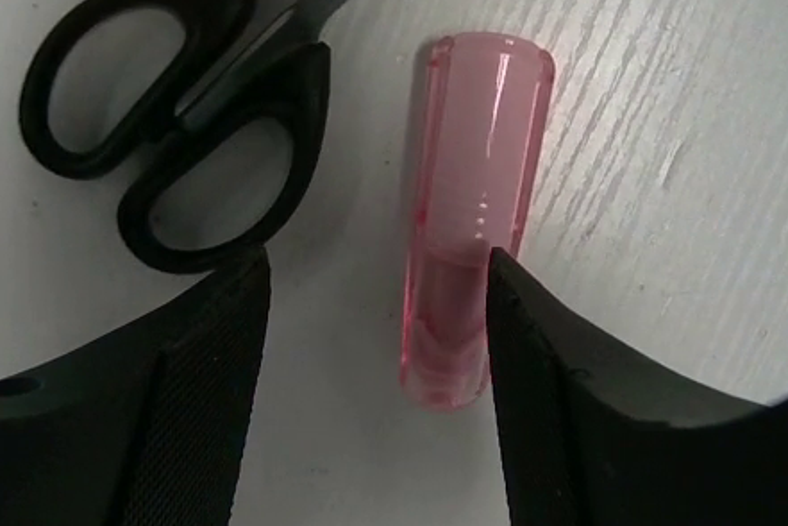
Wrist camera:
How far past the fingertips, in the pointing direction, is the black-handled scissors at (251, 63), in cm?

3cm more.

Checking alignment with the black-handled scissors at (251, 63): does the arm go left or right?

Left.

